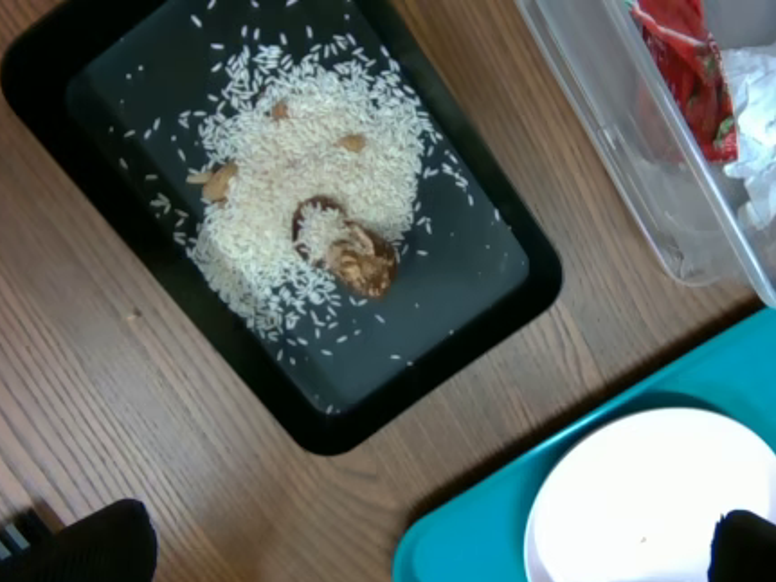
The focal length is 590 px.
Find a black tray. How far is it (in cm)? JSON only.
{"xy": [472, 289], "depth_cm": 36.6}
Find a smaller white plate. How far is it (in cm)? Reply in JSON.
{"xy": [676, 467], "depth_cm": 40.1}
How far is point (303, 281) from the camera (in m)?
0.354
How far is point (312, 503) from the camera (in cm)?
38.9
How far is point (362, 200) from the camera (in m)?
0.344
